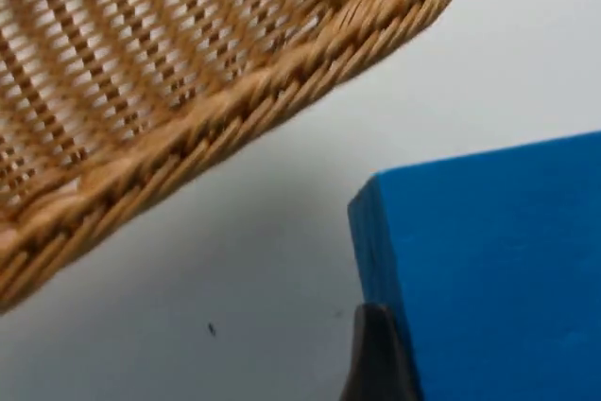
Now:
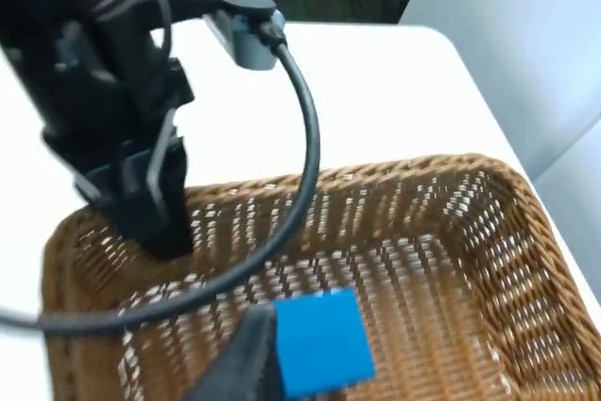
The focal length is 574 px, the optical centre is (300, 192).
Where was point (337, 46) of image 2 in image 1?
out of view
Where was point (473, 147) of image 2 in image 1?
out of view
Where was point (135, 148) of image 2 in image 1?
out of view
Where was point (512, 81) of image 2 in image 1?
out of view
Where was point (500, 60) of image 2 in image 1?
out of view
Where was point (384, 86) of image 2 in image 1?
out of view
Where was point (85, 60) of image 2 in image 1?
out of view
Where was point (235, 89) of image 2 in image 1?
out of view
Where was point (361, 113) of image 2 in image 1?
out of view
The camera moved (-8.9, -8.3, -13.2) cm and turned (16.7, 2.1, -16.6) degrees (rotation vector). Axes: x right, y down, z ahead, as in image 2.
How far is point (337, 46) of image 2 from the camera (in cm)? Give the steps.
Match in image 1: out of view, so can't triangulate
Estimated depth ~ 70.6 cm
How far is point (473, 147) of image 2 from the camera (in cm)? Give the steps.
Match in image 1: out of view, so can't triangulate
Estimated depth ~ 68.2 cm
